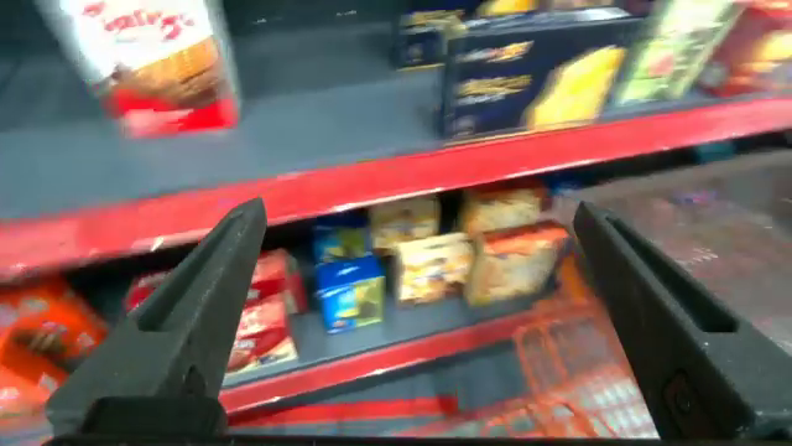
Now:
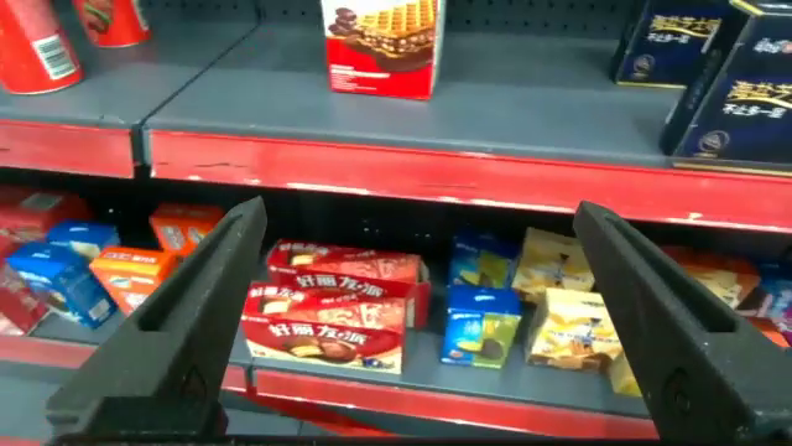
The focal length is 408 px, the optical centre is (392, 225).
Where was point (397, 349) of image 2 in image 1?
[287, 339]
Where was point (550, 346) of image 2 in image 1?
[414, 289]
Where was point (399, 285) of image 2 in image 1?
[270, 283]
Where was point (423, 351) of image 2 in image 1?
[312, 330]
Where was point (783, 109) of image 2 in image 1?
[504, 92]
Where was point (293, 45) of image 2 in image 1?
[72, 84]
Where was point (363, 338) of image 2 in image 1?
[252, 342]
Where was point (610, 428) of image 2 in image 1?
[475, 334]
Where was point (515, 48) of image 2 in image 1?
[309, 45]
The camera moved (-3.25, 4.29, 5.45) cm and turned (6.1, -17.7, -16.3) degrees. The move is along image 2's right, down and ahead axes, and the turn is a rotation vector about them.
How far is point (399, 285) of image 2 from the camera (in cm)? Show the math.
In image 1: (270, 283)
Lens distortion: small
Without the rotation = (270, 283) rotated by (-6.1, 17.7, 16.3) degrees = (380, 306)
Shift in y = 306 - 285 = 21 px
Pixels from centre = 306 - 225 = 81 px
Depth = (focal length * move down - pixels from centre * move ahead) / shift = (408 * 4.29 - 81 * 5.45) / 21 = (1750.32 - 441.45) / 21 = 1308.87 / 21 = 62.3 cm
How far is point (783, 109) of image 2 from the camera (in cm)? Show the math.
In image 1: (504, 92)
Lens distortion: too large to triangulate
Depth by eye ~ 26.5 cm
